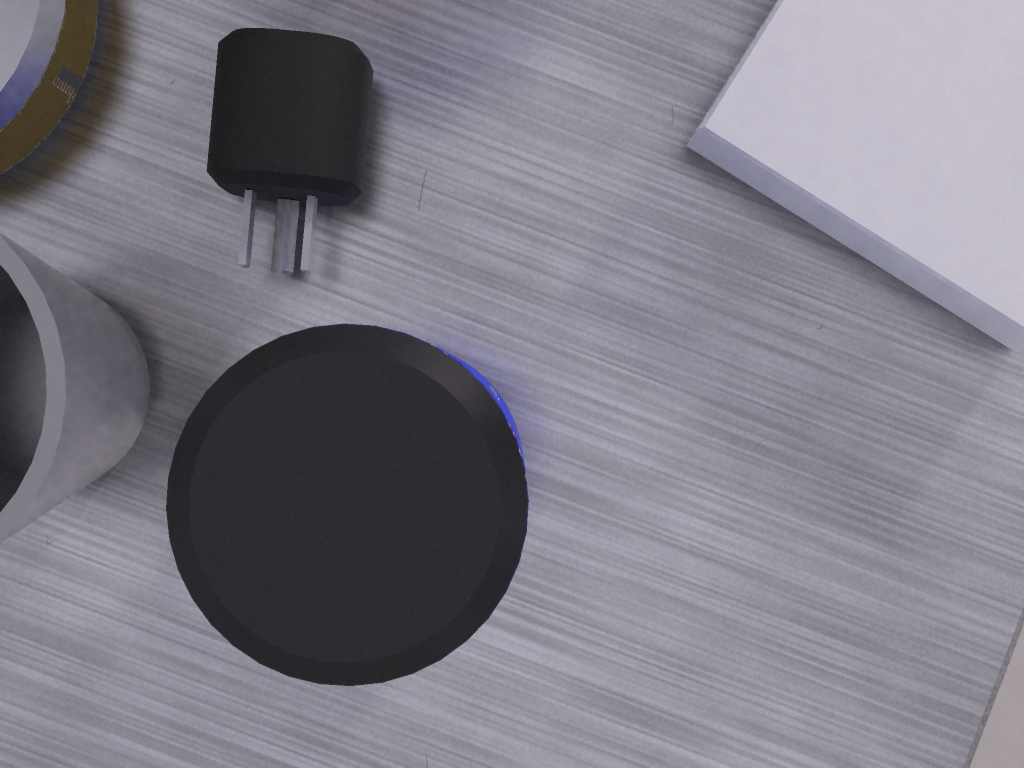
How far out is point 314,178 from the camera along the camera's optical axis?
35.6 cm

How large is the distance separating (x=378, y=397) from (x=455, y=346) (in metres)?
0.135

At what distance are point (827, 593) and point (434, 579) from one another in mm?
157

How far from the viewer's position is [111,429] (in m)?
0.340

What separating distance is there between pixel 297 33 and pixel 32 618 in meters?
0.141

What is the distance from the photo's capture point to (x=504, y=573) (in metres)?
0.261

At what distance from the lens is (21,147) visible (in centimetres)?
38.0

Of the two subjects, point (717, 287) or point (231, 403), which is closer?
point (231, 403)

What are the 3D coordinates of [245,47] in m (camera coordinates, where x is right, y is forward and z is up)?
(-0.053, 0.355, 0.067)

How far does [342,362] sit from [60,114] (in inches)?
6.17

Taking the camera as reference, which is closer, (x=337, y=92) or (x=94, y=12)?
(x=337, y=92)

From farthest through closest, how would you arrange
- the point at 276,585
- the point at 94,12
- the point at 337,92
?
1. the point at 94,12
2. the point at 337,92
3. the point at 276,585

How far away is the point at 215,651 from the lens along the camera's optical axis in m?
0.392

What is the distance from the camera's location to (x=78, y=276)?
392 millimetres

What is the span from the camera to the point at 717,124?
0.364 m

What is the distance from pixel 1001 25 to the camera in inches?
14.35

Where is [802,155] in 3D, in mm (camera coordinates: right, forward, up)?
(59, 364, 46)
